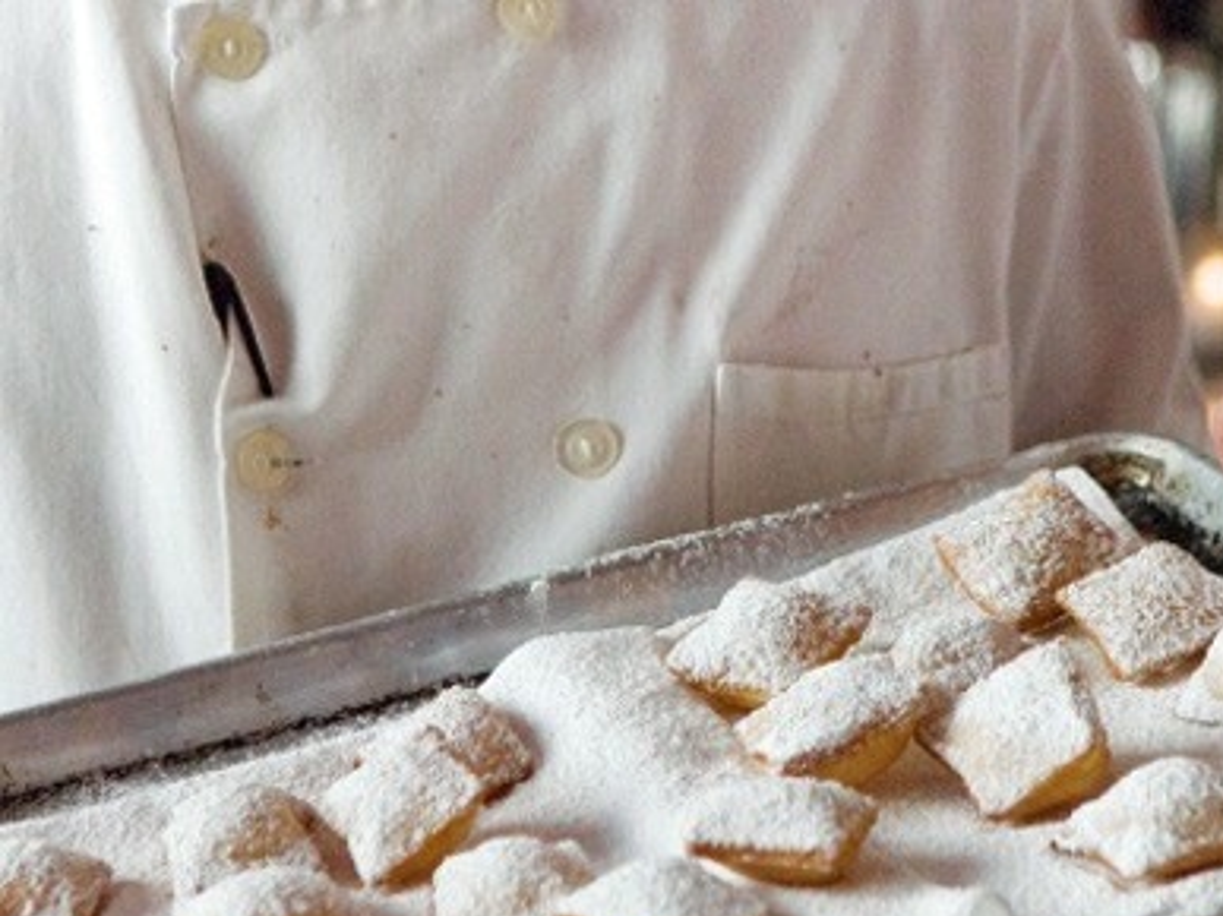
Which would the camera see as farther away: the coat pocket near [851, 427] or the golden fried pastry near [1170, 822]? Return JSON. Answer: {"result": "coat pocket"}
